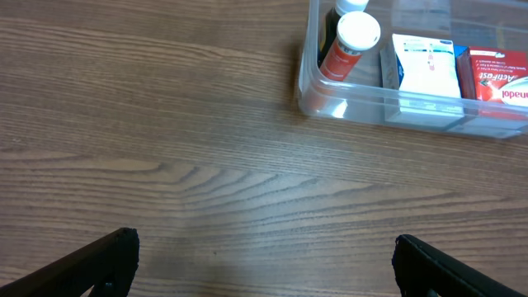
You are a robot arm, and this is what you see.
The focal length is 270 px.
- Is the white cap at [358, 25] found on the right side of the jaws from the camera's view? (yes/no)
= Yes
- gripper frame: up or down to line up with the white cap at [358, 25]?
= up
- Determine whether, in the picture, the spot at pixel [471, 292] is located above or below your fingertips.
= Below
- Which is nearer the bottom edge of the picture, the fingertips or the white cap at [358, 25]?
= The fingertips
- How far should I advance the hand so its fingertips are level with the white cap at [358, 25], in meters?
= 0.159
